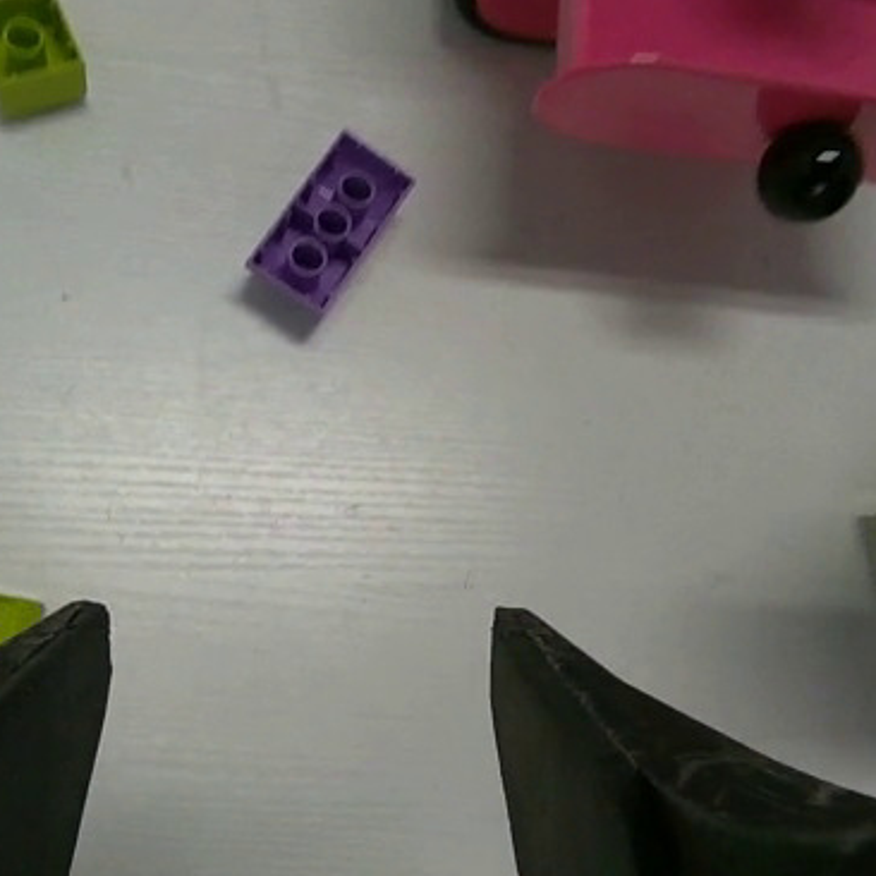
1. If the arm picks up the square lime brick at pixel <25, 46> and sets it down on the purple lego at pixel <355, 190>, is its sideways motion in the image leftward? Return JSON.
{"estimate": "no"}
2. Sweeping across the image from its right edge, which of the purple lego at pixel <355, 190> or the square lime brick at pixel <25, 46> would the gripper draw level with first? Return JSON.
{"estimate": "the purple lego"}
3. A caption banner slides in from one edge of the photo. From which edge, top or bottom, must it come to cover the purple lego at pixel <355, 190> before the square lime brick at pixel <25, 46>? Return JSON.
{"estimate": "bottom"}
4. If the picture were mirrored top-to-bottom, would the square lime brick at pixel <25, 46> then sit nearer the bottom edge than the purple lego at pixel <355, 190>? Return JSON.
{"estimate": "yes"}
